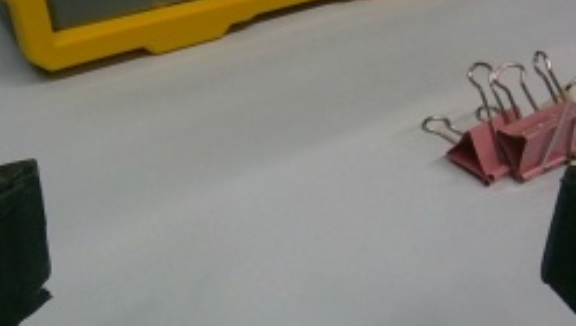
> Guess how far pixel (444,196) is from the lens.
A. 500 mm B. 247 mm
B
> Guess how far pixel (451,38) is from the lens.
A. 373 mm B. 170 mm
A
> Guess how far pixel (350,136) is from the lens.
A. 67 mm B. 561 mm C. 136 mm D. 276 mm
D
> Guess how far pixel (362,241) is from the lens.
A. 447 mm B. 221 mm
B
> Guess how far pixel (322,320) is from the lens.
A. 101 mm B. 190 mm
B
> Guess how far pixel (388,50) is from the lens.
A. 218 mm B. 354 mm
B
